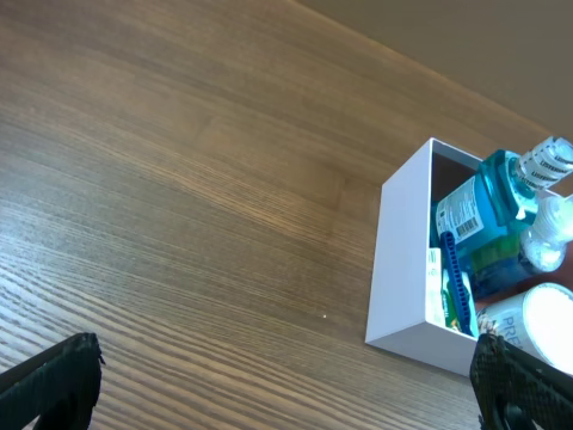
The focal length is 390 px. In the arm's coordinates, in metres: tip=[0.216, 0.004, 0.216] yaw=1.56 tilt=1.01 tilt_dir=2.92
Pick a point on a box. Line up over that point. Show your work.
Box: at (402, 274)
Spot straight below the gripper: (187, 406)
Offset right in the picture ≈ 0.163 m
Offset up in the picture ≈ 0.104 m
Picture right, in the arm's axes = (cos(yaw), sin(yaw)) = (cos(1.56), sin(1.56)) = (0.011, 1.000)
Picture up, in the arm's axes = (-sin(yaw), cos(yaw)) = (-1.000, 0.011)
Move = offset right × picture right + offset up × picture up = 0.163 × (0.011, 1.000) + 0.104 × (-1.000, 0.011) = (-0.102, 0.164) m
Goal = tip + move = (0.216, 0.004) + (-0.102, 0.164) = (0.114, 0.168) m
Length of the move = √((-0.102)² + 0.164²) = 0.193 m
Lined up to begin with (within 0.02 m)? 0.193 ≥ 0.02, so no
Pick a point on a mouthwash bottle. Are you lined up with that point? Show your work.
Mouthwash bottle: at (487, 209)
Spot straight below the gripper: (187, 406)
Offset right in the picture ≈ 0.230 m
Offset up in the picture ≈ 0.156 m
Picture right, in the arm's axes = (cos(yaw), sin(yaw)) = (cos(1.56), sin(1.56)) = (0.011, 1.000)
Picture up, in the arm's axes = (-sin(yaw), cos(yaw)) = (-1.000, 0.011)
Move = offset right × picture right + offset up × picture up = 0.230 × (0.011, 1.000) + 0.156 × (-1.000, 0.011) = (-0.153, 0.232) m
Goal = tip + move = (0.216, 0.004) + (-0.153, 0.232) = (0.063, 0.236) m
Length of the move = √((-0.153)² + 0.232²) = 0.278 m
Lined up (within 0.02 m)? 0.278 ≥ 0.02, so no
